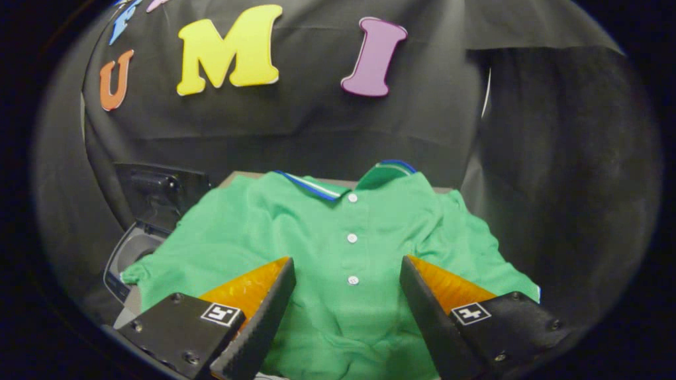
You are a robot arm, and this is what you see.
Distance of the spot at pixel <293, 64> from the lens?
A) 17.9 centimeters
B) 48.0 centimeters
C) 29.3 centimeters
B) 48.0 centimeters

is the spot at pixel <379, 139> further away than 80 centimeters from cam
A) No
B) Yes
A) No

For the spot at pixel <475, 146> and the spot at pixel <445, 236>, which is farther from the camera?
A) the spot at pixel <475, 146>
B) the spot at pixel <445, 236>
A) the spot at pixel <475, 146>

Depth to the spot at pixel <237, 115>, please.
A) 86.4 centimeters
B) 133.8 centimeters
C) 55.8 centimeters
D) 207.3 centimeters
C) 55.8 centimeters

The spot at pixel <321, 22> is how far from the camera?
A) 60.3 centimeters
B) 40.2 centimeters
B) 40.2 centimeters

